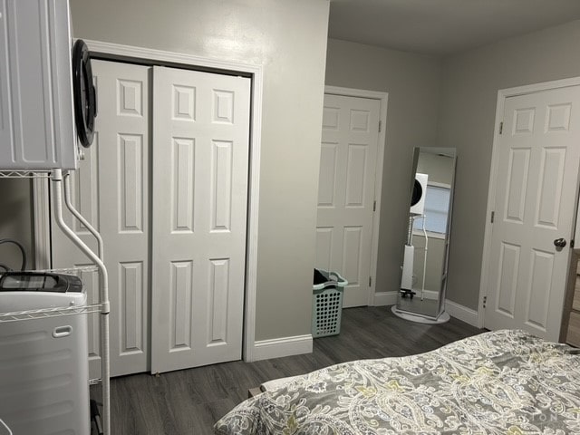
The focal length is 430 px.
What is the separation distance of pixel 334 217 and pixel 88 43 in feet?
8.29

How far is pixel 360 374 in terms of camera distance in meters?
1.53

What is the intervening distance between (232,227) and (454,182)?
238 centimetres

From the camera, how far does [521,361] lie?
1.70m

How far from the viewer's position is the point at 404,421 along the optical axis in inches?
50.8

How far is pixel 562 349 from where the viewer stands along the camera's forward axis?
182cm

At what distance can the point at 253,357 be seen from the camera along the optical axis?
3.01 m

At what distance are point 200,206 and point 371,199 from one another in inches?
79.6

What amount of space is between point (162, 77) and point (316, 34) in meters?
1.10

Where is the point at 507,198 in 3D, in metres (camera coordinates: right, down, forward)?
(1.86, -0.17, 3.64)

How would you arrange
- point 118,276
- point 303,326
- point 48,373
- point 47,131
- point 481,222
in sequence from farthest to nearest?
point 481,222 → point 303,326 → point 118,276 → point 48,373 → point 47,131

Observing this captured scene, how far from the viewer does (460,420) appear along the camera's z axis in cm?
132

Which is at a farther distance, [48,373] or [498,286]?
[498,286]

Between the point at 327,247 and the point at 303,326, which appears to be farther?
the point at 327,247

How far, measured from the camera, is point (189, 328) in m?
2.82

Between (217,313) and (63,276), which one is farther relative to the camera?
(217,313)

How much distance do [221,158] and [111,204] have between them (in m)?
0.72

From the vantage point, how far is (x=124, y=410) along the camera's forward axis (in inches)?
93.2

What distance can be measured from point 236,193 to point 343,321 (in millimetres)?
1772

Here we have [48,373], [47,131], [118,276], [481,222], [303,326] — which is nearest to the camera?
[47,131]

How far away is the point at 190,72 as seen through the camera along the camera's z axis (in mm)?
2609

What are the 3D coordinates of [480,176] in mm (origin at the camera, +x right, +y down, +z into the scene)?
(1743, -377, 3891)

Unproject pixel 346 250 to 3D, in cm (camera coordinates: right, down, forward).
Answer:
(56, 33, 420)
